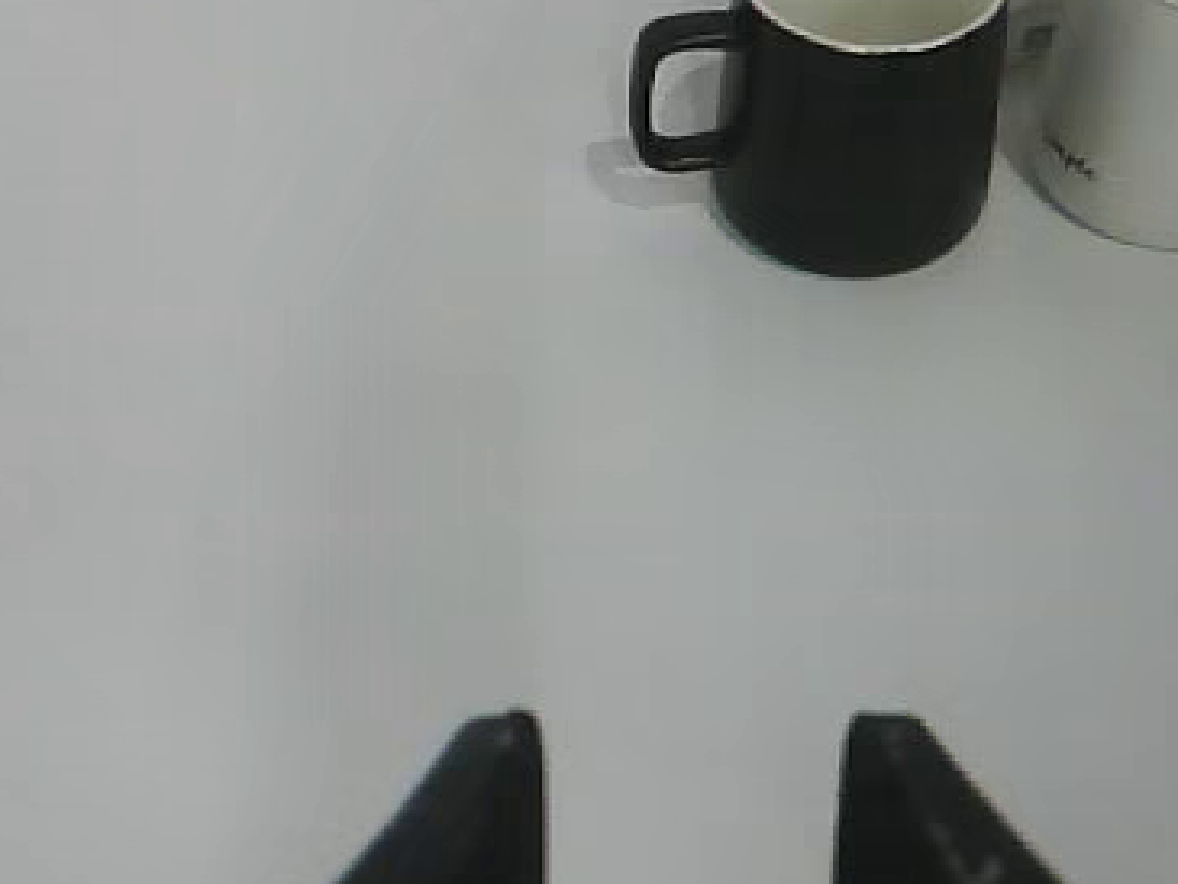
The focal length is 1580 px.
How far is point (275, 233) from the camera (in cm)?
50.7
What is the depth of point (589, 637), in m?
0.40
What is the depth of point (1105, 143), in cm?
48.8
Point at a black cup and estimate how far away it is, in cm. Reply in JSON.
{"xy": [860, 88], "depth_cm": 43.7}
